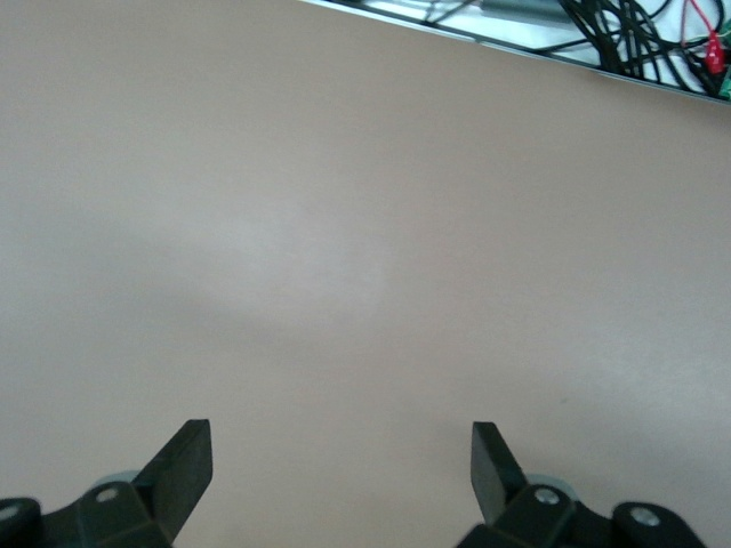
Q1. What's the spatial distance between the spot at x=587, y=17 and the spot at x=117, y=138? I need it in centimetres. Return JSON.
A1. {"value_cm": 51.4}

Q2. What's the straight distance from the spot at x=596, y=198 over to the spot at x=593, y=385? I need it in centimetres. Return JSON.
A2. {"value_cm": 17.5}

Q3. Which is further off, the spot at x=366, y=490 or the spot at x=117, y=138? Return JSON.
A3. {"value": "spot at x=117, y=138"}

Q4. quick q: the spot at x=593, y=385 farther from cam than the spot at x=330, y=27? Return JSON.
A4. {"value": false}

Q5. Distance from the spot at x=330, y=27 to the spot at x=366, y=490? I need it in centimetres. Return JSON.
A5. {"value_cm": 47.7}

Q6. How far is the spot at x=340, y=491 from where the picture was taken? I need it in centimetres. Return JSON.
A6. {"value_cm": 42.8}

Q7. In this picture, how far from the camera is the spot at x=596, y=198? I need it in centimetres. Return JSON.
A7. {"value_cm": 41.7}

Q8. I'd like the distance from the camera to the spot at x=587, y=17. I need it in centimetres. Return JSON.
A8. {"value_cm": 43.3}

